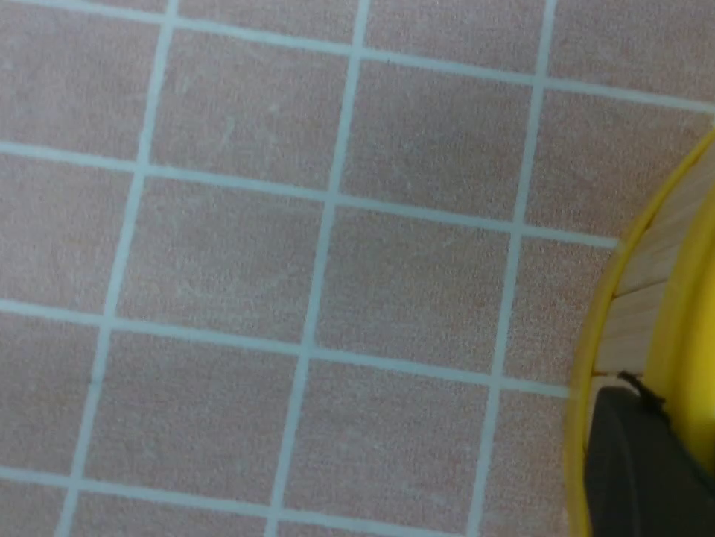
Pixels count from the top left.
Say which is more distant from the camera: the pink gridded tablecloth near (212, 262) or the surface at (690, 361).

The pink gridded tablecloth near (212, 262)

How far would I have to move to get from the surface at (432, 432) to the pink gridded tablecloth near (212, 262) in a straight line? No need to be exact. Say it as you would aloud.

Seven centimetres

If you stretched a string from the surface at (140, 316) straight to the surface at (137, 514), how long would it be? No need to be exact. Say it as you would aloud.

Five centimetres

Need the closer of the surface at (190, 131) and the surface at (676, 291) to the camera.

The surface at (676, 291)

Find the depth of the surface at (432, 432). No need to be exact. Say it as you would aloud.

Seventeen centimetres

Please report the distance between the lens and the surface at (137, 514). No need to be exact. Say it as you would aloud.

Sixteen centimetres

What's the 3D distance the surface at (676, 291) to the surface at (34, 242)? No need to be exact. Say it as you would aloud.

Fifteen centimetres

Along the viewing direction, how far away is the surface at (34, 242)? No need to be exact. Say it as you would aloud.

Seventeen centimetres

